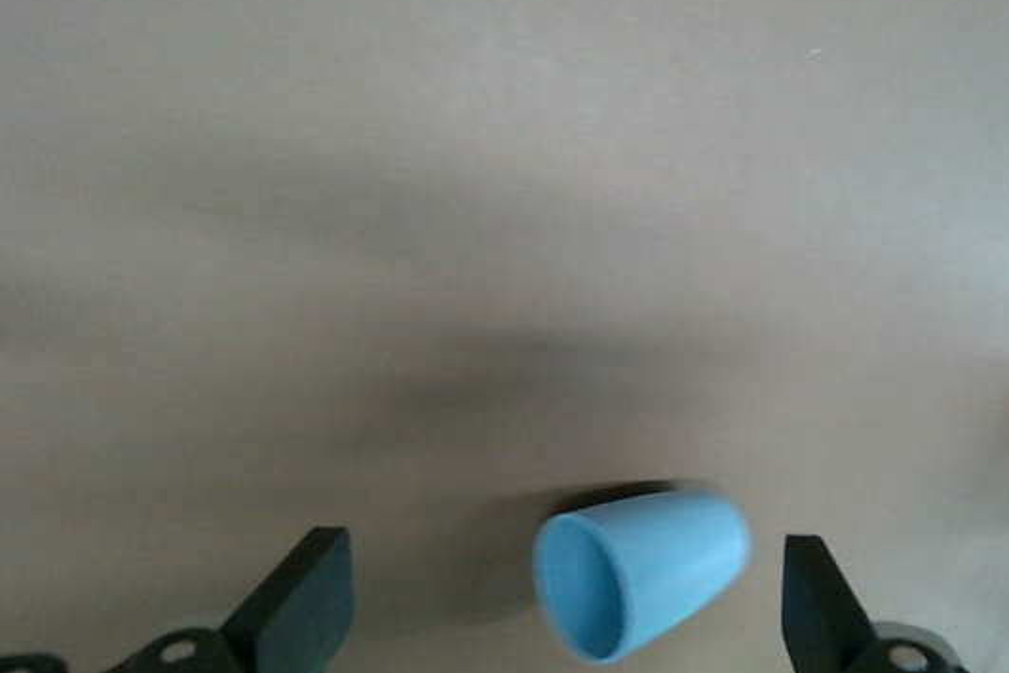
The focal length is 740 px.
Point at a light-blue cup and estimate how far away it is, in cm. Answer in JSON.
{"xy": [628, 567], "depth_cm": 35.8}
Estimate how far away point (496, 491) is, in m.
0.379
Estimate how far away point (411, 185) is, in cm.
30.4
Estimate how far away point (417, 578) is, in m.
0.366
